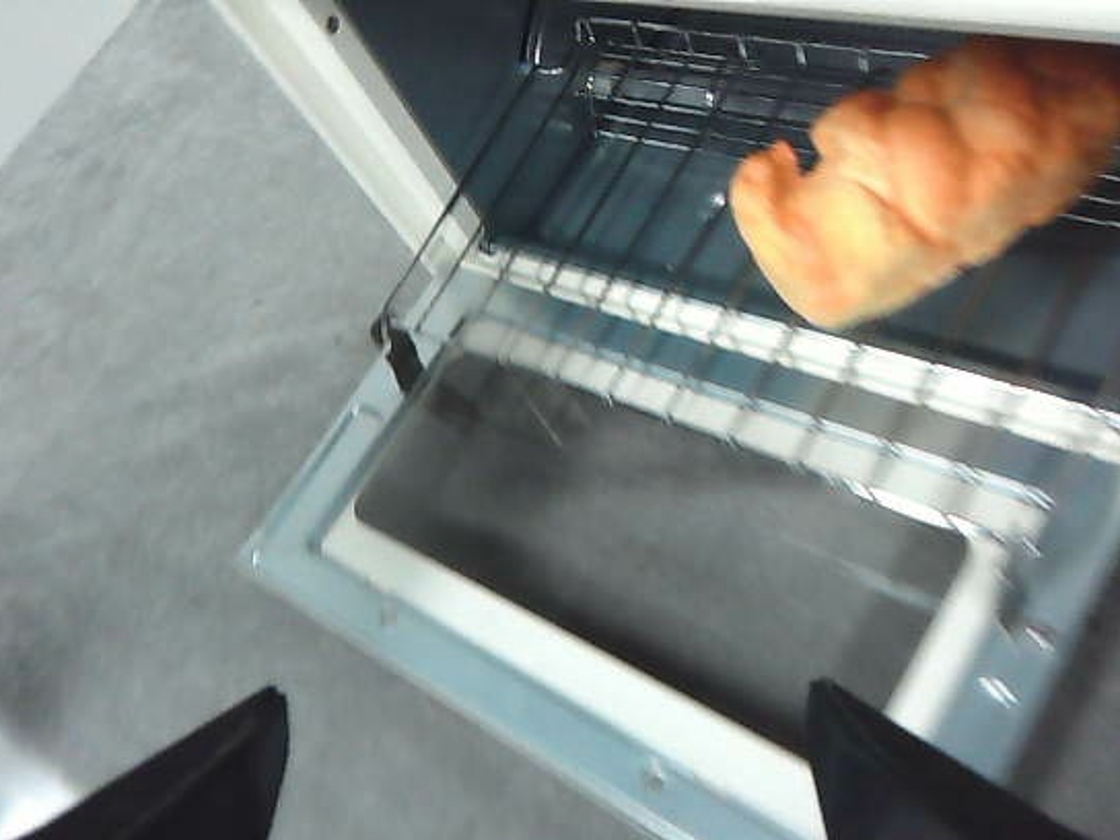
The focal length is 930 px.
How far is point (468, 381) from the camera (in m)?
0.440
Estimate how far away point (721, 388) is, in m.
0.348
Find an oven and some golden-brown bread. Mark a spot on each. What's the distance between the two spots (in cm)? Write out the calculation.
Oven: at (618, 503), depth ~ 38.0 cm
Golden-brown bread: at (937, 165), depth ~ 24.7 cm
Offset across the image ~ 11.7 cm
Depth offset = 38.0 - 24.7 = 13.3 cm
Distance = sqrt(offset across the image**2 + depth offset**2) = sqrt(11.7**2 + 13.3**2) = 17.7 cm
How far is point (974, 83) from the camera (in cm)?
24.8
